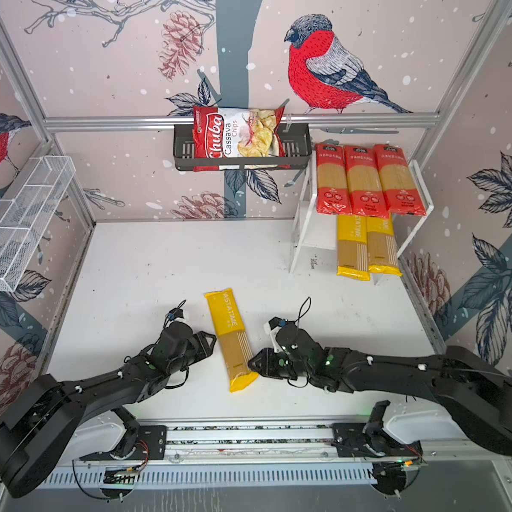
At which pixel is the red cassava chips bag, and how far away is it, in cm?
(249, 132), 88.6 cm
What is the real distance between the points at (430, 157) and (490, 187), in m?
0.295
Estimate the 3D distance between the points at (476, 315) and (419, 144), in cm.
55.3
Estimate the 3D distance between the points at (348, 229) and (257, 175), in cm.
38.2
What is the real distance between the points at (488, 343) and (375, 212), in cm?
45.1
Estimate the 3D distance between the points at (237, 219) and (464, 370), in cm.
90.5
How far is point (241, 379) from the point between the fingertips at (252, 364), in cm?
4.9
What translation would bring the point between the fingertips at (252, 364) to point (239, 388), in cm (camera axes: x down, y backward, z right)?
5.8, 1.4, -3.6
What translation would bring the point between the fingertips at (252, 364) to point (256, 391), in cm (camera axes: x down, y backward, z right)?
7.0, 0.9, 1.0
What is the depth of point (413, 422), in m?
0.566
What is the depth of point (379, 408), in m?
0.677
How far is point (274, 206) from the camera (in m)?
1.245
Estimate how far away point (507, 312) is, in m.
0.737
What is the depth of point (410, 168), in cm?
88.5
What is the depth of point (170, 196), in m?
1.206
